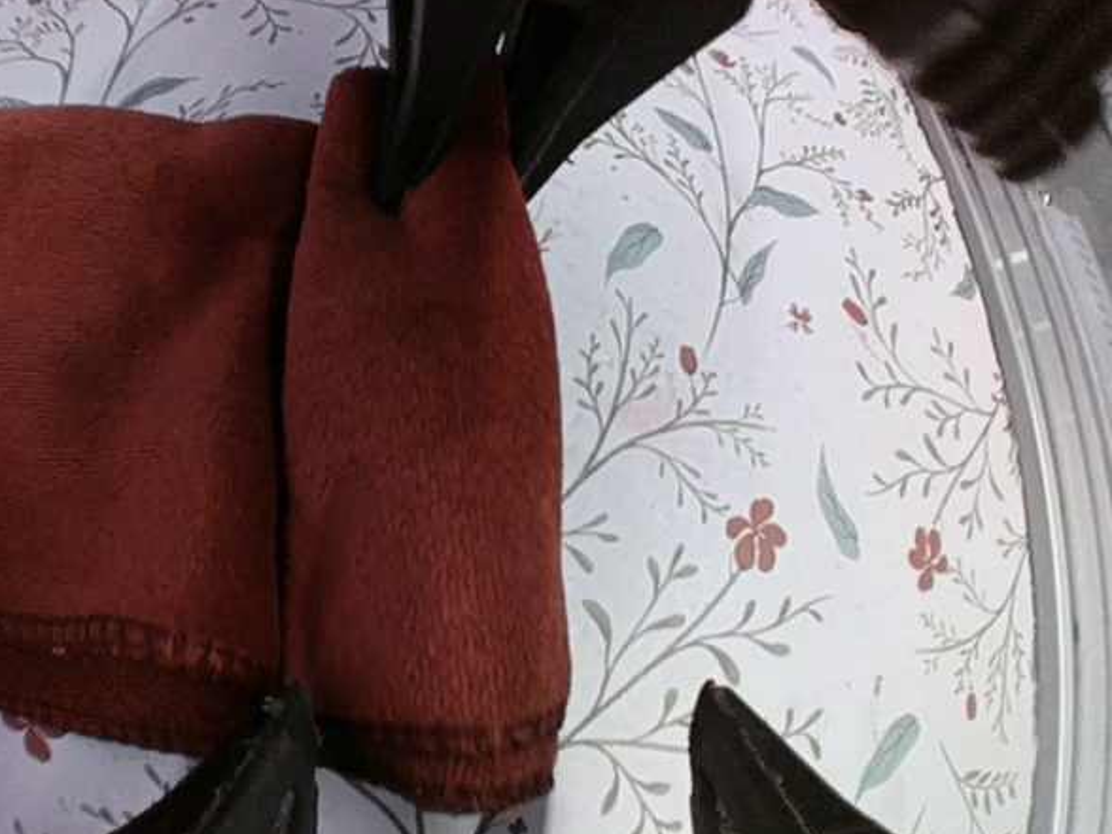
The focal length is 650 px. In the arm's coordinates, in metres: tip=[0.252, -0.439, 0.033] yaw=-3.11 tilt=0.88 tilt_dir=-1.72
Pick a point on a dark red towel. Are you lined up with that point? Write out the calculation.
Dark red towel: pixel (428, 649)
Where the gripper would land, going straight down: (504, 719)
Offset right in the picture ~ -0.013 m
Offset up in the picture ~ 0.011 m
Picture right, in the arm's axes = (cos(yaw), sin(yaw)) = (cos(-3.11), sin(-3.11)) = (-1.000, -0.032)
Picture up, in the arm's axes = (-sin(yaw), cos(yaw)) = (0.032, -1.000)
Move = offset right * picture right + offset up * picture up = -0.013 * (-1.000, -0.032) + 0.011 * (0.032, -1.000) = (0.013, -0.011) m
New position = tip + move = (0.252, -0.439) + (0.013, -0.011) = (0.265, -0.450) m
Length of the move = sqrt(0.013**2 + (-0.011)**2) = 0.017 m
Lined up (within 0.02 m)? 0.017 < 0.02, so yes
